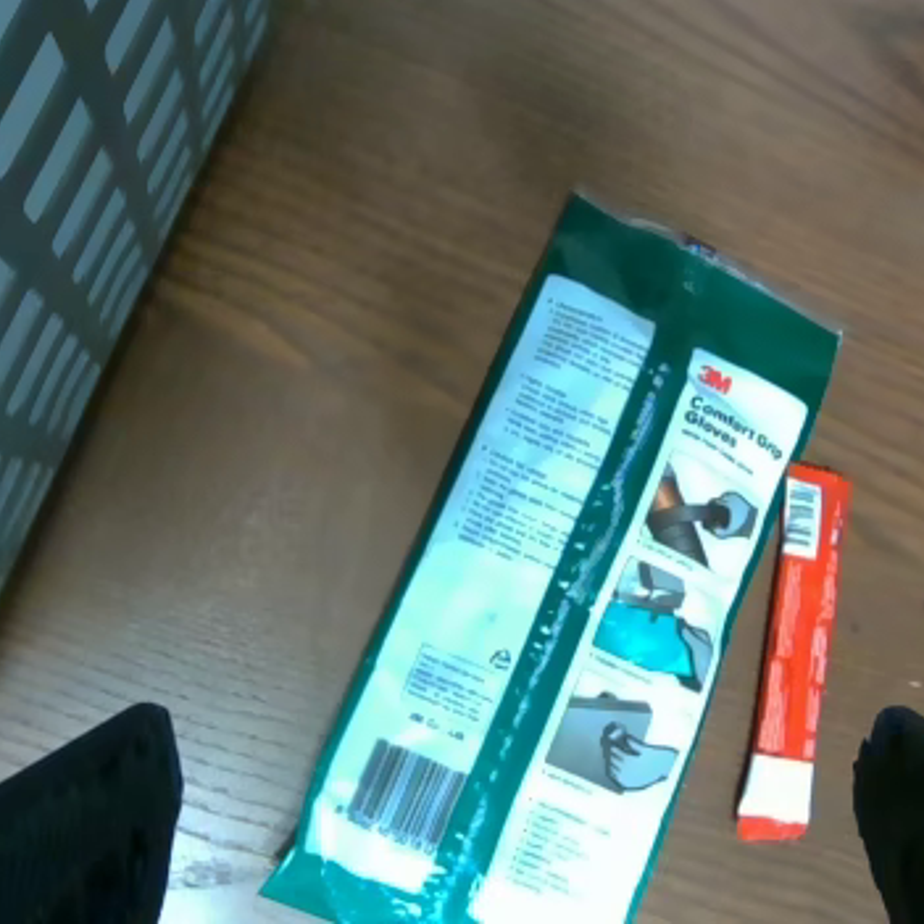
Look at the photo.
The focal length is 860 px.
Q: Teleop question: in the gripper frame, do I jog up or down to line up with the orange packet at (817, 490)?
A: down
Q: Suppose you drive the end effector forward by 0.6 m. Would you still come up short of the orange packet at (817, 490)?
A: no
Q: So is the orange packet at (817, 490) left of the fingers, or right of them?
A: right
